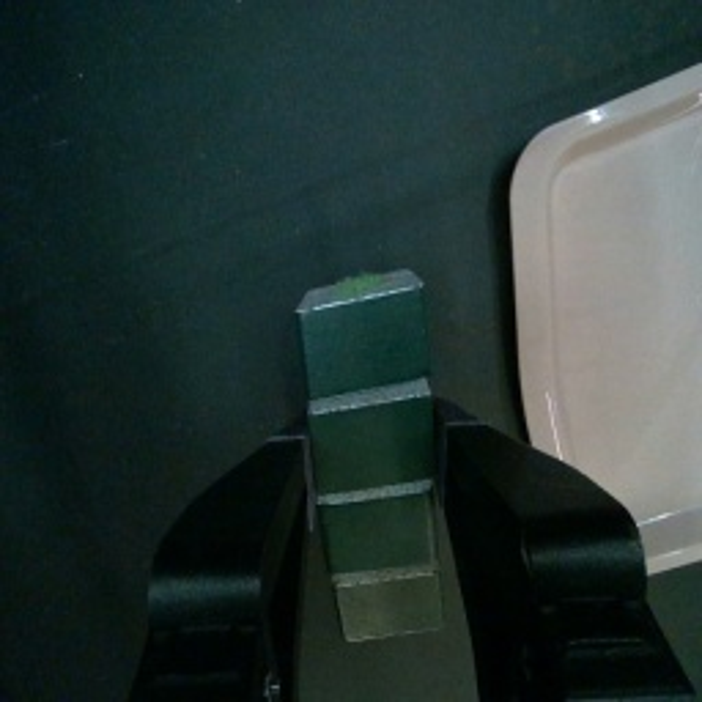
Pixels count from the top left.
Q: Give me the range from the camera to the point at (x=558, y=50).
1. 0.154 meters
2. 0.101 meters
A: 1.
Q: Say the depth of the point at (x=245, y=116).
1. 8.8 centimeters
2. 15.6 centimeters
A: 2.
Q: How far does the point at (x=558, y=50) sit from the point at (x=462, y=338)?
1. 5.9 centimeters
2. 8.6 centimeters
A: 2.
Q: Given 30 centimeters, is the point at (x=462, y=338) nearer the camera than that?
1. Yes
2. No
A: 1.
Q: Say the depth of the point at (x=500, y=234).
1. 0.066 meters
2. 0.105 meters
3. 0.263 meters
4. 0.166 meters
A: 4.
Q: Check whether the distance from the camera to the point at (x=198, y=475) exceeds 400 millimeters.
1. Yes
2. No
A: 2.
